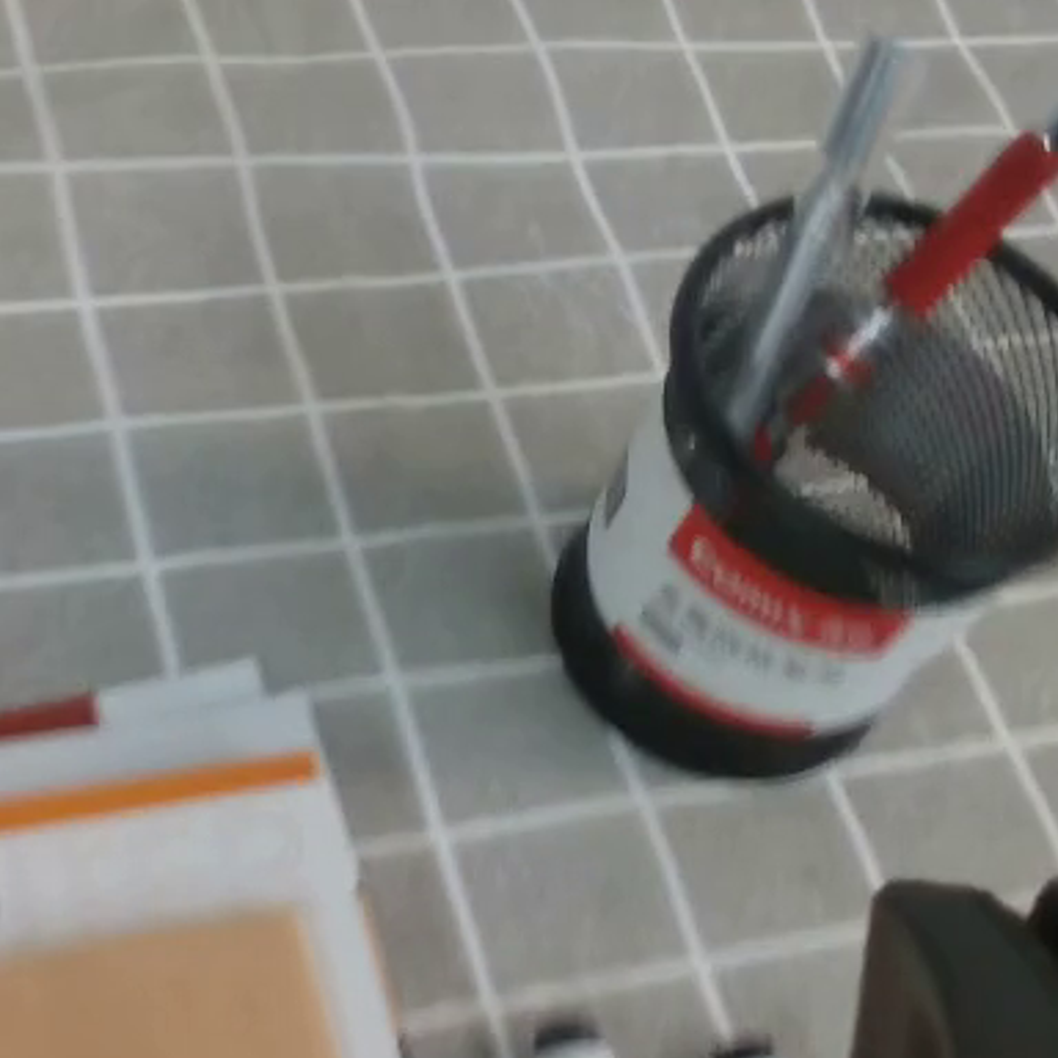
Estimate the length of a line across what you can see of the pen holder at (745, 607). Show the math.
True size ≈ 13.4 cm
Edge pixels: (573, 680), (1035, 262)
Size in pixels = √((1035 − 573)² + (680 − 262)²) = 623 px
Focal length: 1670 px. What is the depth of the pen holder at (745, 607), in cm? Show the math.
Distance = focal length × true size ÷ size in pixels = 1670 × 13.4 ÷ 623 = 35.9 cm
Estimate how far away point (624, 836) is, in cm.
38.6
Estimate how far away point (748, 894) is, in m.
0.383
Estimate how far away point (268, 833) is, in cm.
34.4
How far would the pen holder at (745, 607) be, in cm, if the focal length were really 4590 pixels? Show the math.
Distance = focal length × true size ÷ size in pixels = 4590 × 13.4 ÷ 623 = 98.7 cm
